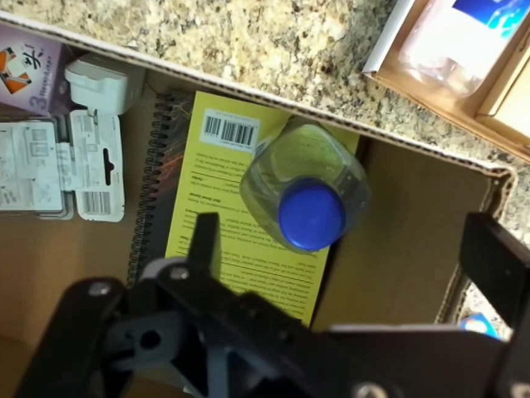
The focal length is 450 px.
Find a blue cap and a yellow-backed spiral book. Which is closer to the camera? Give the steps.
Blue cap: pixel (311, 213), depth ≈ 19.6 cm
Yellow-backed spiral book: pixel (234, 223), depth ≈ 38.5 cm
Depths: 19.6 < 38.5
Closer to the camera: blue cap
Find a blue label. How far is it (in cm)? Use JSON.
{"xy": [478, 26], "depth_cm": 31.9}
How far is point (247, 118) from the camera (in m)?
0.37
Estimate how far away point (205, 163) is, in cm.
37.6
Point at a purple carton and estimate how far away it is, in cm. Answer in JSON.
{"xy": [22, 69], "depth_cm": 34.5}
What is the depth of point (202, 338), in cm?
9.8
